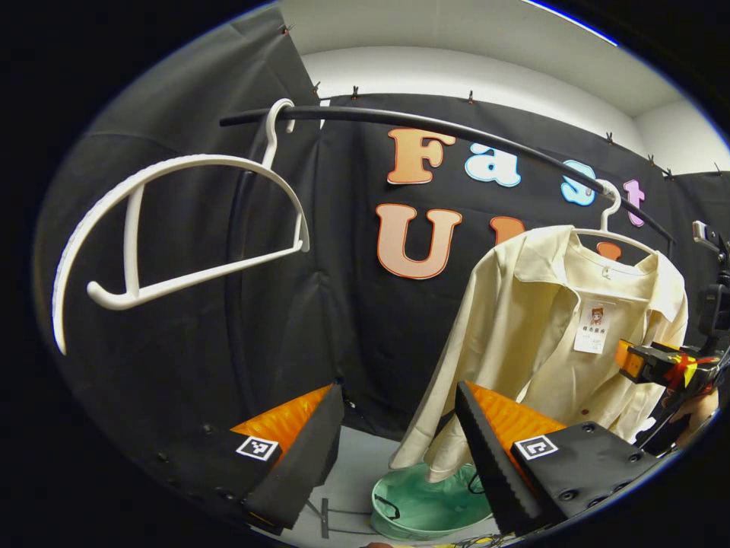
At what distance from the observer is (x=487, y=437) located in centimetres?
6.6

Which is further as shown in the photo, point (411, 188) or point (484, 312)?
point (411, 188)

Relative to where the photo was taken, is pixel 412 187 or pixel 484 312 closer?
pixel 484 312

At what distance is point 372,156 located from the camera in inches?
39.27

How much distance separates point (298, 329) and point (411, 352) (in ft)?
1.709

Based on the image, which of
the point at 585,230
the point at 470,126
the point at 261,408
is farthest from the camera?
the point at 470,126

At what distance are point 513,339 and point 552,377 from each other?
11.4cm

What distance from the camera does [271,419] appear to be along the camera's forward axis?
9.0cm

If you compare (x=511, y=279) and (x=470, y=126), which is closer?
(x=511, y=279)

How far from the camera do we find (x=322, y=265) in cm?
109.8

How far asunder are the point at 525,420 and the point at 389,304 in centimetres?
99.6

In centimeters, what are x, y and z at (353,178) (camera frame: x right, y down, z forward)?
(-6.5, -51.5, 107.9)

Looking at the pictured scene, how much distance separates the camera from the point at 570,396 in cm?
23.9

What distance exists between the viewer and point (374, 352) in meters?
1.129

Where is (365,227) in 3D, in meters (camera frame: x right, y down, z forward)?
(-0.002, -0.237, 1.070)

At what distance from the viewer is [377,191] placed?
101.7 centimetres

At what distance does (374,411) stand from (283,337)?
755mm

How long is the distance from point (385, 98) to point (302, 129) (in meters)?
0.518

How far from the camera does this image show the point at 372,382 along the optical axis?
1.159 metres

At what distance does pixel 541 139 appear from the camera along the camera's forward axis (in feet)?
2.468

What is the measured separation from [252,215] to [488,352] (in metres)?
0.734

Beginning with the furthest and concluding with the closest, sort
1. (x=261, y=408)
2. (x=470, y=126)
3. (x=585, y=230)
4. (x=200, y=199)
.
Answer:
(x=470, y=126) → (x=261, y=408) → (x=200, y=199) → (x=585, y=230)

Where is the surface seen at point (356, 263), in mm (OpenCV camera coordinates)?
(-41, -54, 1123)
